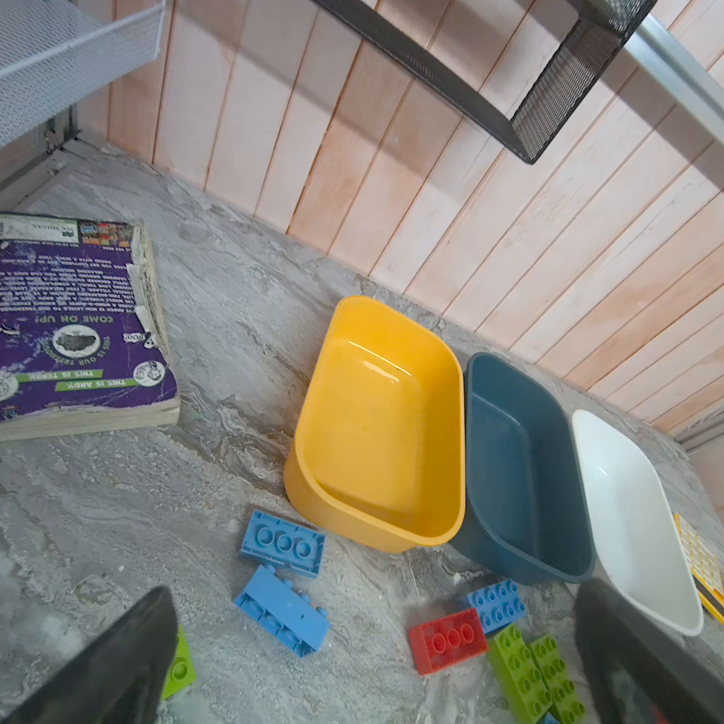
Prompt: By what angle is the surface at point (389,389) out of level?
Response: 3°.

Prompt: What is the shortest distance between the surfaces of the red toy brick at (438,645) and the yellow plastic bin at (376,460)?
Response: 5.2 centimeters.

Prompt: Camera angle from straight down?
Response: 49°.

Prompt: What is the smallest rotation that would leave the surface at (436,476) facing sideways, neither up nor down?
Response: 8°.

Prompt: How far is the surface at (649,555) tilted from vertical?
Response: 3°.

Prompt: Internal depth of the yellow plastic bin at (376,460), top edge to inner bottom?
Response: 6.2 centimeters.

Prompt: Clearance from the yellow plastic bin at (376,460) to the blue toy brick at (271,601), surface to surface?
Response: 4.6 centimeters.

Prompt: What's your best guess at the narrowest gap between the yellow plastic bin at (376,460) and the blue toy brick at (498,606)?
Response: 5.8 centimeters.

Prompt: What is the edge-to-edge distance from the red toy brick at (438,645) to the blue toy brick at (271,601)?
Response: 8.1 centimeters.

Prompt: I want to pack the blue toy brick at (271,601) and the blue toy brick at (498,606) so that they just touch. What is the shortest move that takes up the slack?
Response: 14.7 centimeters.

